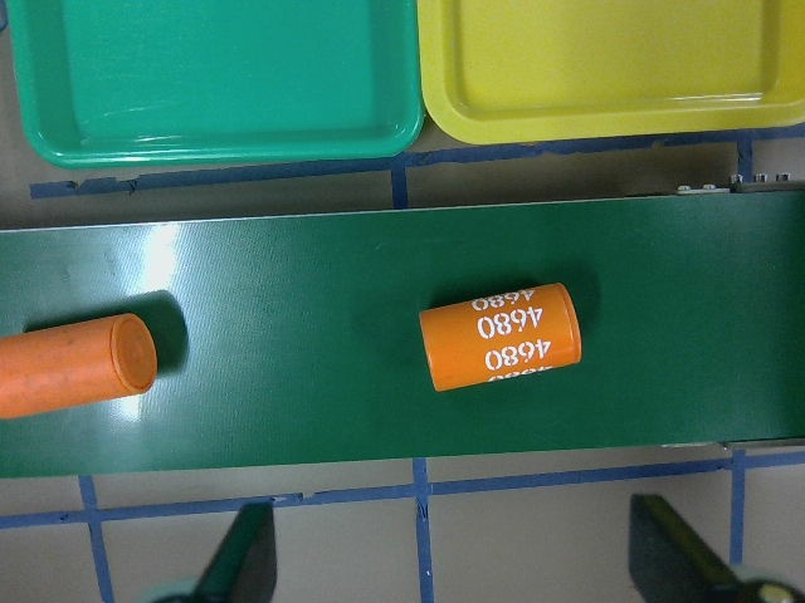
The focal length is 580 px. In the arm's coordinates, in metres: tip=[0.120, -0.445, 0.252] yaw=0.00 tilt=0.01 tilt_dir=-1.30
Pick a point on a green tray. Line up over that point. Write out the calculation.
Green tray: at (127, 82)
Spot straight below the gripper: (425, 367)
Gap right in the picture ≈ -0.191 m
Gap up in the picture ≈ 0.183 m
Picture right, in the arm's axes = (cos(yaw), sin(yaw)) = (cos(0.00), sin(0.00)) = (1.000, 0.000)
Picture up, in the arm's axes = (-sin(yaw), cos(yaw)) = (0.000, 1.000)
Move = gap right × picture right + gap up × picture up = -0.191 × (1.000, 0.000) + 0.183 × (0.000, 1.000) = (-0.191, 0.183) m
Target = tip + move = (0.120, -0.445) + (-0.191, 0.183) = (-0.071, -0.262) m
Distance to move = √((-0.191)² + 0.183²) = 0.265 m
Lined up before the move (within 0.02 m)? 0.265 ≥ 0.02, so no
